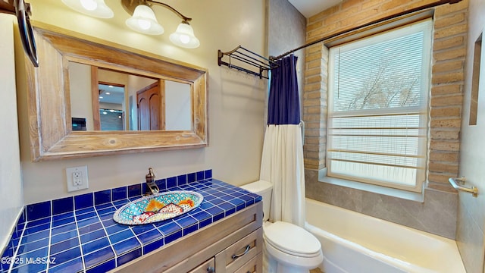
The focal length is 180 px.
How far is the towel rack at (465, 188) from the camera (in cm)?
111.5
